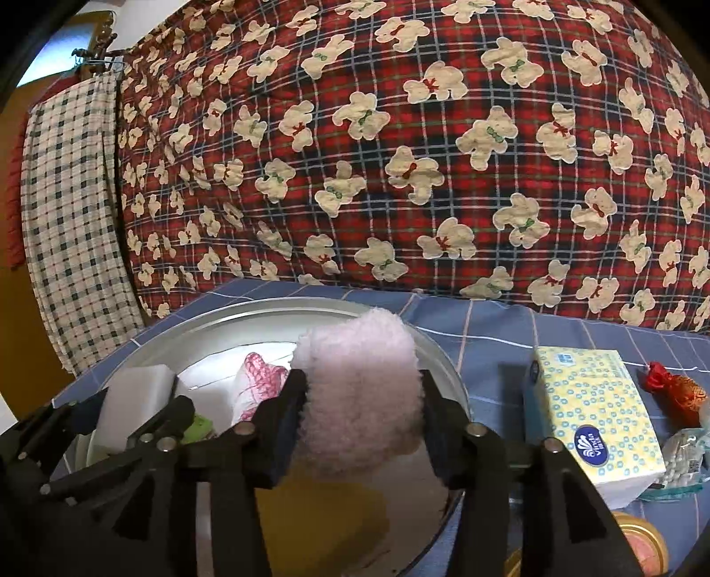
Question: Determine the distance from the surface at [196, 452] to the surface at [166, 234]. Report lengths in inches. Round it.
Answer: The distance from the surface at [196, 452] to the surface at [166, 234] is 29 inches.

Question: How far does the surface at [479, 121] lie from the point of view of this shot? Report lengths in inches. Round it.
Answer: The camera is separated from the surface at [479, 121] by 10 inches.

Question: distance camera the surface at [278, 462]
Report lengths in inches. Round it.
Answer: From the lens, the surface at [278, 462] is about 3 inches away.

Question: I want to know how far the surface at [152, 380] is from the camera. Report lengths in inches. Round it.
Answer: Measured from the camera, the surface at [152, 380] is 5 inches away.

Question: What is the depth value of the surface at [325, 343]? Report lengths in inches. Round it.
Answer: The range from the camera to the surface at [325, 343] is 5 inches.

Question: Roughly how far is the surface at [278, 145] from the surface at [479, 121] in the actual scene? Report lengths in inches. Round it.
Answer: The estimated distance from the surface at [479, 121] to the surface at [278, 145] is 11 inches.

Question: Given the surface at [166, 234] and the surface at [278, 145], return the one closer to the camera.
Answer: Comparing how far the surface at [166, 234] and the surface at [278, 145] are from the camera, the nearer is the surface at [278, 145].

